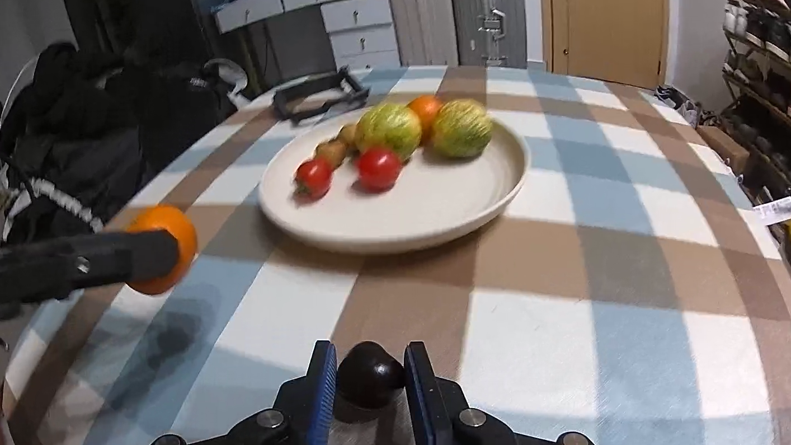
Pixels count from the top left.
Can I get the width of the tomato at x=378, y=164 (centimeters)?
3.1
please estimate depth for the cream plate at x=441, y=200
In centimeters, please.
22.7
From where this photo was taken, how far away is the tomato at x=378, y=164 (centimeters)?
22.8
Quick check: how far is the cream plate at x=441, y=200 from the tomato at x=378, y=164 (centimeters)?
4.9
